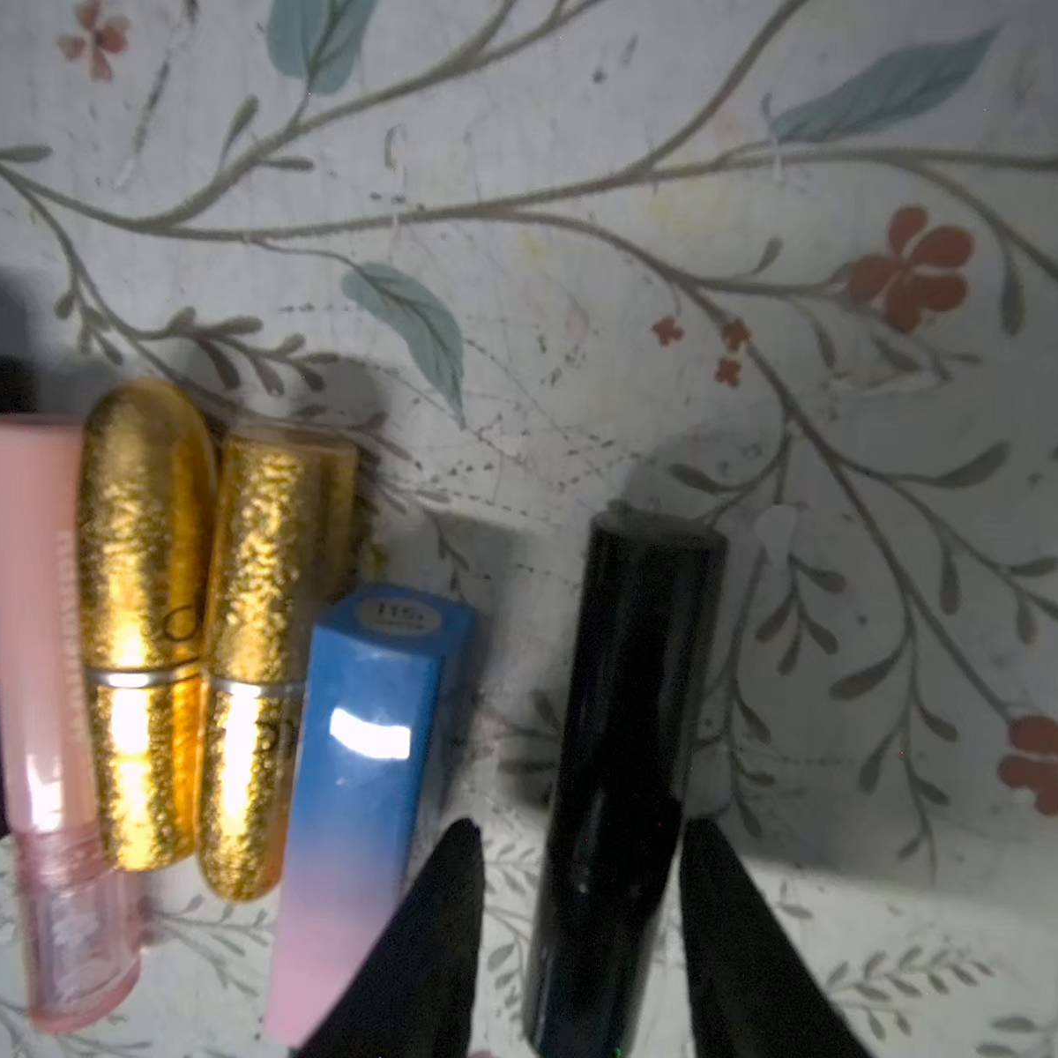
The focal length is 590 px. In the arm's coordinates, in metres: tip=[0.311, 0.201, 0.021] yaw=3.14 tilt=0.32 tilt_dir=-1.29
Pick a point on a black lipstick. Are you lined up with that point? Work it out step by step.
Black lipstick: at (622, 715)
Spot straight below the gripper: (593, 856)
Error right in the image ≈ 0.004 m
Error up in the image ≈ 0.027 m
Image right, in the arm's axes = (cos(yaw), sin(yaw)) = (cos(3.14), sin(3.14)) = (-1.000, 0.002)
Image up, in the arm's axes = (-sin(yaw), cos(yaw)) = (-0.002, -1.000)
Move = error right * image right + error up * image up = 0.004 * (-1.000, 0.002) + 0.027 * (-0.002, -1.000) = (-0.004, -0.027) m
Target = tip + move = (0.311, 0.201) + (-0.004, -0.027) = (0.307, 0.174) m
Distance to move = sqrt((-0.004)^2 + (-0.027)^2) = 0.027 m
Lined up (within 0.02 m)? 0.027 >= 0.02, so no
